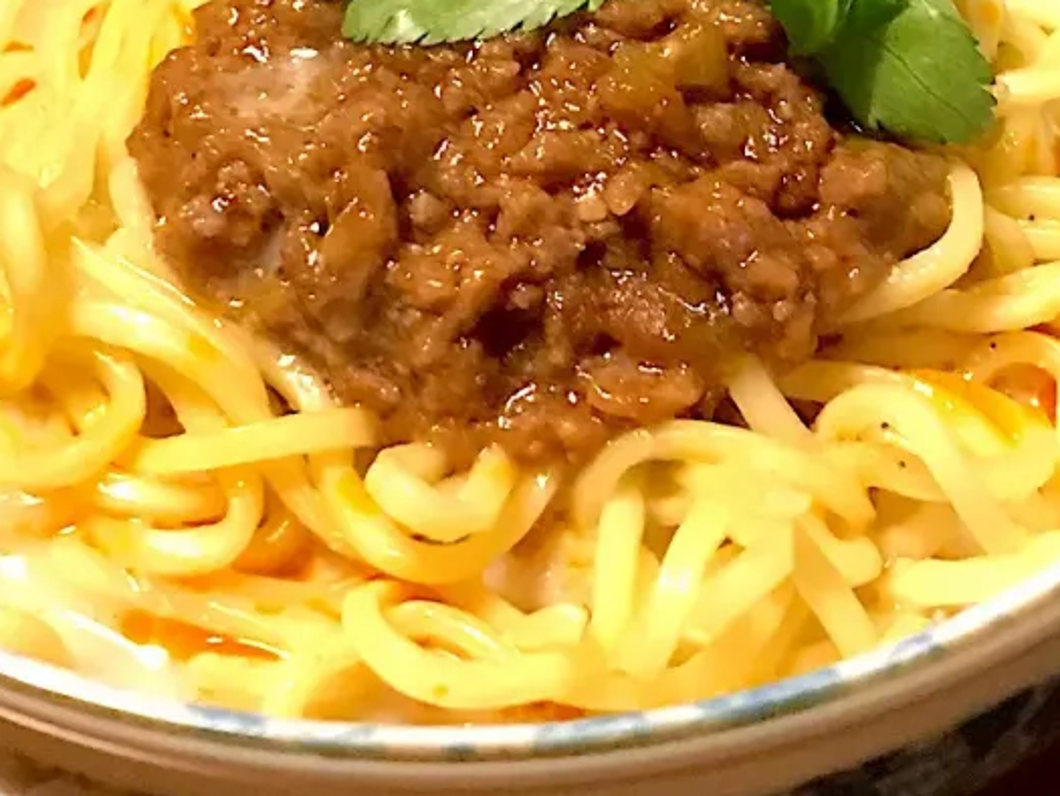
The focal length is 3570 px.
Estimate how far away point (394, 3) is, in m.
0.341
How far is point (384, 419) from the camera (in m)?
0.332
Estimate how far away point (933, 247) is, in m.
0.341
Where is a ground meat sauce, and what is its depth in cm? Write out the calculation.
Position in the image: (519, 201)
Endpoints: (132, 146), (931, 239)
Size in pixels = sqrt((931 - 132)^2 + (239 - 146)^2) = 804 px
Real size ≈ 7.5 cm
Depth = focal length * real size / size in pixels = 3570 * 7.5 / 804 = 33.3 cm
